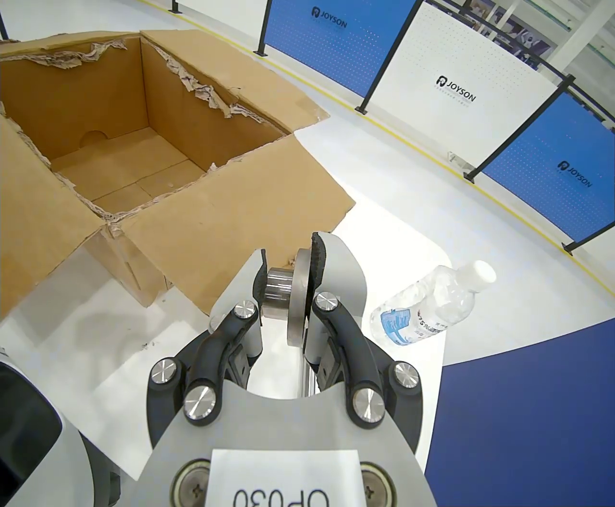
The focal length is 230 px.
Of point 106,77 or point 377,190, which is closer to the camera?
point 106,77

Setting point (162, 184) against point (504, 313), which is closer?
point (162, 184)

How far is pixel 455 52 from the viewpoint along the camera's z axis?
194.3 cm

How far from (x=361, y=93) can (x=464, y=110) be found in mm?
1091

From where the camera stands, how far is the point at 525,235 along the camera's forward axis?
7.695ft

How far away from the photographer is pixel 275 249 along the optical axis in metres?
0.227

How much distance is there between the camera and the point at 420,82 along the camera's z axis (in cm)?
222.3

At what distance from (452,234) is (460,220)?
0.994 ft

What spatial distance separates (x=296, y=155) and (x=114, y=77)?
0.332 meters

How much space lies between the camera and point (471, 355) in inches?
47.46

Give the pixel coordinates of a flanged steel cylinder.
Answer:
[283,287]

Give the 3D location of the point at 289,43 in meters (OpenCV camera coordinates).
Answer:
(-0.077, -2.318, 2.514)

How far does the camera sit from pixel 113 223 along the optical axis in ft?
0.579

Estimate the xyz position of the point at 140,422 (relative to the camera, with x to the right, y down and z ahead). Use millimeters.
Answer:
(-170, 192, 242)

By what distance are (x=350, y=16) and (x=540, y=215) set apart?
3034 millimetres

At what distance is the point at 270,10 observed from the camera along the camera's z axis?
7.785ft

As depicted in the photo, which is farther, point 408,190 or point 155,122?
point 408,190

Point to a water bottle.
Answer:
(428, 307)

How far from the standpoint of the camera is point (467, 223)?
202.2 centimetres
